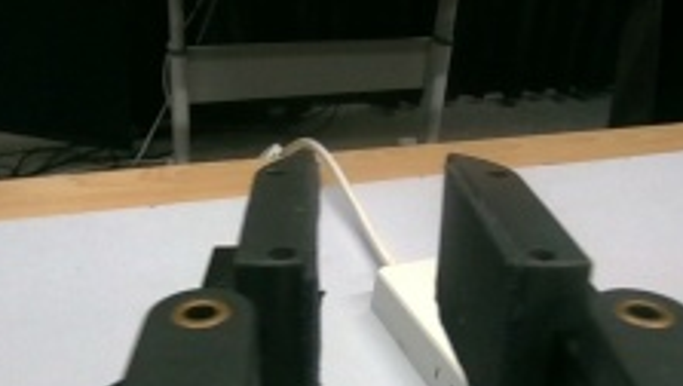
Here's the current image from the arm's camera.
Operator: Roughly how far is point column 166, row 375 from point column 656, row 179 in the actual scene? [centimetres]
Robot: Approximately 55.9 centimetres.
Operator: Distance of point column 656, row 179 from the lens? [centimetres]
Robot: Approximately 54.9 centimetres.
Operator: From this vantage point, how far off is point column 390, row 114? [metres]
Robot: Approximately 2.461 metres.
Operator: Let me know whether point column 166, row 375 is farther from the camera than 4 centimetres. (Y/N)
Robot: Y.
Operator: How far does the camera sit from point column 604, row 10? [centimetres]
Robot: Approximately 259.2 centimetres.
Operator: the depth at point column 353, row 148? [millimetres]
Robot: Approximately 2173 millimetres.
